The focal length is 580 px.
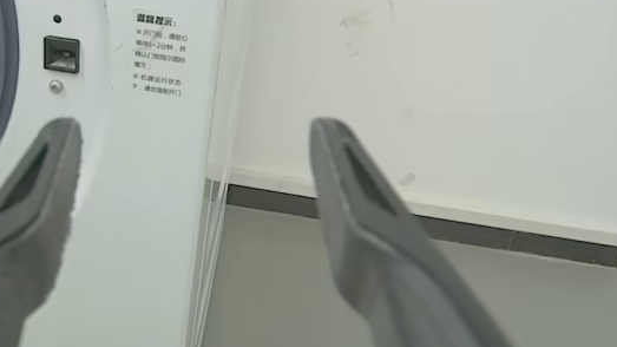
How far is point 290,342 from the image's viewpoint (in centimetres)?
83.0

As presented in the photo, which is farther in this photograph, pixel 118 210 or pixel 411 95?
pixel 411 95

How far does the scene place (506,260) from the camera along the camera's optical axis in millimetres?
1082

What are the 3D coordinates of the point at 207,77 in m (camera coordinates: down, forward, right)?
(-0.054, 0.328, -0.057)

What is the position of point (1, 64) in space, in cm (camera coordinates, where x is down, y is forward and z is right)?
(-6.8, 33.9, -19.3)

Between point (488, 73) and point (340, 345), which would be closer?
point (340, 345)

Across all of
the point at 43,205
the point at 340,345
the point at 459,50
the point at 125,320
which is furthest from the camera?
the point at 459,50

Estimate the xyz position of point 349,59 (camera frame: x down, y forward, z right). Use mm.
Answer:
(-178, 935, 62)

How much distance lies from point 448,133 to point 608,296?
352mm

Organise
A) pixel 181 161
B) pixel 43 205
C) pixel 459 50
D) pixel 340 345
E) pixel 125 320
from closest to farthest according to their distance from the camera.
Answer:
pixel 43 205 < pixel 181 161 < pixel 125 320 < pixel 340 345 < pixel 459 50

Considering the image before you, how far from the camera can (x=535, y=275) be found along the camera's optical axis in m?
1.063

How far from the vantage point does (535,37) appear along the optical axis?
36.15 inches

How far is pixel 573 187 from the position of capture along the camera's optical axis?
103.7cm

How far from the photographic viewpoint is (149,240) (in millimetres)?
385

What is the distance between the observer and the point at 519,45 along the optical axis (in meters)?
0.924

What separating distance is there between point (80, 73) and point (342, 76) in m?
0.642

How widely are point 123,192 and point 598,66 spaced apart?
80.3 centimetres

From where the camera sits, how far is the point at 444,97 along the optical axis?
96.4cm

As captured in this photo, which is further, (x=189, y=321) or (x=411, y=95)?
(x=411, y=95)

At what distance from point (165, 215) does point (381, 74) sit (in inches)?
24.99

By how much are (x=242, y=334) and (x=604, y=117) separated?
62.9 centimetres

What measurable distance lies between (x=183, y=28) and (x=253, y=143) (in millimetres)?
697

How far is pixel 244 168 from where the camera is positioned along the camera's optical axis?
102.4 centimetres
